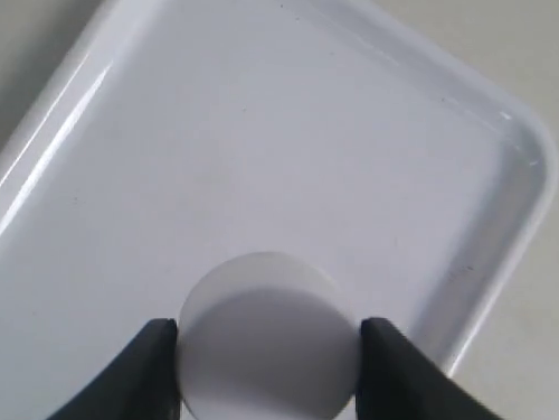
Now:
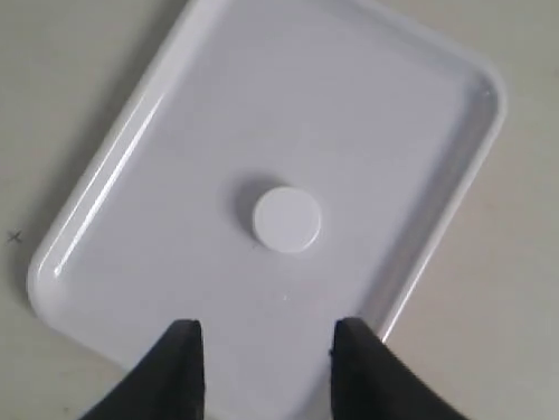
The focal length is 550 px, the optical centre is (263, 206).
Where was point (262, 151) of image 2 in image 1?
[213, 216]
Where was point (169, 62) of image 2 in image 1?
[81, 77]
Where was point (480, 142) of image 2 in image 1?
[519, 221]
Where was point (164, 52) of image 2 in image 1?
[74, 62]
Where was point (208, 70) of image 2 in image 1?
[140, 91]
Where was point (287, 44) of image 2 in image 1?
[258, 61]
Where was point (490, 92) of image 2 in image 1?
[537, 150]
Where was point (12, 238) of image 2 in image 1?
out of view
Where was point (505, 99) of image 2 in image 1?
[558, 160]
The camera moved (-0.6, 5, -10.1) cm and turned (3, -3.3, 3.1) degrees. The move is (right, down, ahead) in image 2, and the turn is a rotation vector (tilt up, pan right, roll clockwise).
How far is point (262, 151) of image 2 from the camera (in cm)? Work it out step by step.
Match in image 1: (213, 216)
Lens distortion: small
With the camera's turn undone = (213, 216) rotated by (-3, 3.3, -3.1) degrees = (246, 247)
Shift in y = 247 − 151 = 96 px
Pixels from centre = 247 − 206 = 41 px
Depth = (focal length × move down − pixels from centre × move ahead) / shift = (550 × 5 − 41 × (-10.1)) / 96 = (2750 − (-414.1)) / 96 = 3164.1 / 96 = 33.0 cm
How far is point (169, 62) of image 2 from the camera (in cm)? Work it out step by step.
Match in image 1: (81, 77)
Lens distortion: small
With the camera's turn undone = (81, 77) rotated by (-3, 3.3, -3.1) degrees = (111, 118)
Shift in x = 111 − 169 = -58 px
Pixels from centre = 111 − 263 = -152 px
Depth = (focal length × move right − pixels from centre × move ahead) / shift = (550 × (-0.6) − (-152) × (-10.1)) / (-58) = (-330 − 1535.2) / (-58) = -1865.2 / (-58) = 32.2 cm
